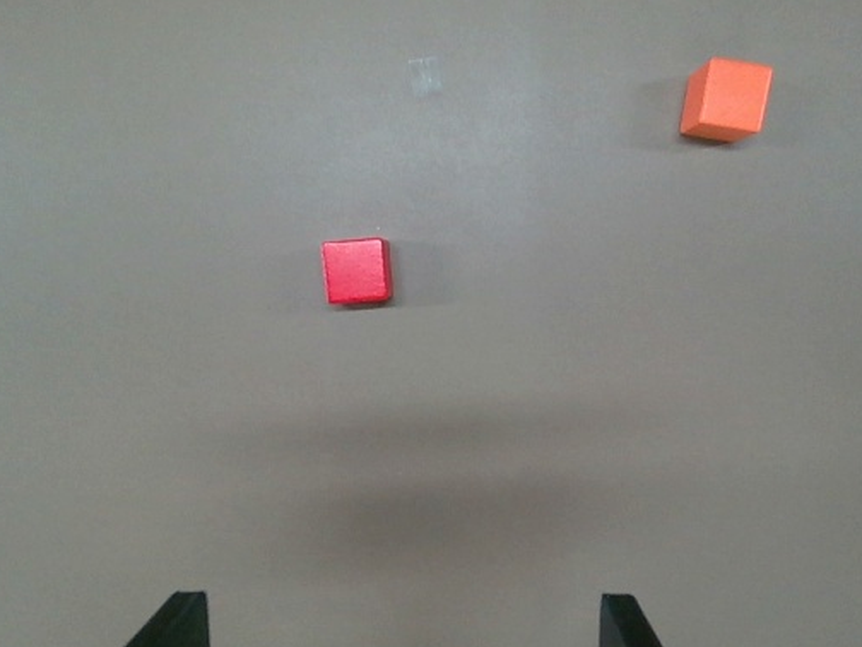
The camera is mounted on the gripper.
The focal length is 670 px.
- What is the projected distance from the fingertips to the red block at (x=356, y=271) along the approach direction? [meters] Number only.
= 0.378
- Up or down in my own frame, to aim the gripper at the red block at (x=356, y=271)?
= up
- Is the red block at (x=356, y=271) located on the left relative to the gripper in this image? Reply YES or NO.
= YES
